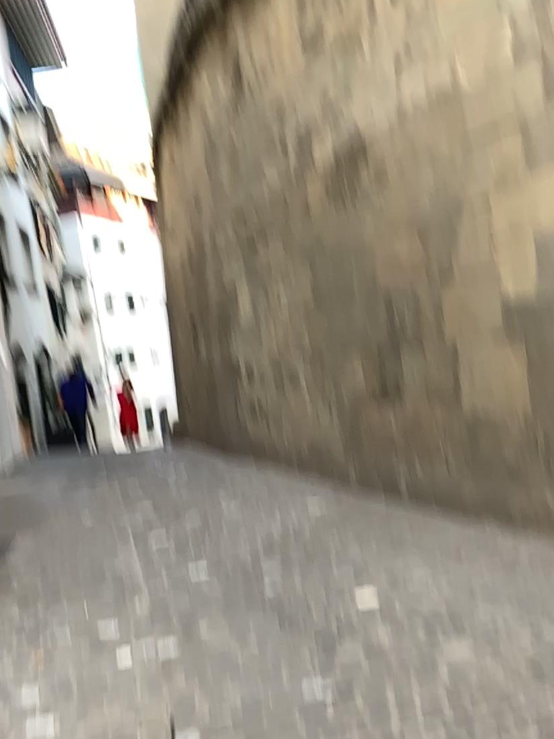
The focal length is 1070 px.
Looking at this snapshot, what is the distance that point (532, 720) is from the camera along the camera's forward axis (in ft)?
11.4

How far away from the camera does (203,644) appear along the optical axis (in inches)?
187

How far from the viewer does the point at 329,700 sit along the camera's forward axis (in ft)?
12.8

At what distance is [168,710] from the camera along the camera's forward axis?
3940 millimetres

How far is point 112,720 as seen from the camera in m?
3.88

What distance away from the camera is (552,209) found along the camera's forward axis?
4.99 m
